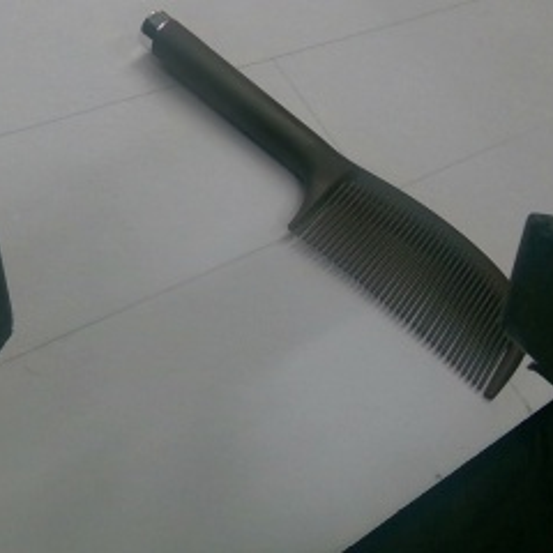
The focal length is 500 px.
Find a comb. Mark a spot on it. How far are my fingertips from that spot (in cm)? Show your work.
Where the fingertips would meet: pixel (245, 255), depth ≈ 10.8 cm
Comb: pixel (358, 197), depth ≈ 21.8 cm
Ahead = object depth - fingertip depth = 21.8 - 10.8 = 11.0 cm
Right of the fingertips ≈ 5.4 cm
Down from the fingertips ≈ -3.0 cm
Straight-line distance = √(ahead² + right² + down²) = √(11.0² + 5.4² + (-3.0)²) = 12.6 cm
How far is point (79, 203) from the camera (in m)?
0.20
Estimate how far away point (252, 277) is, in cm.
20.1
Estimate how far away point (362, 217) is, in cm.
21.6
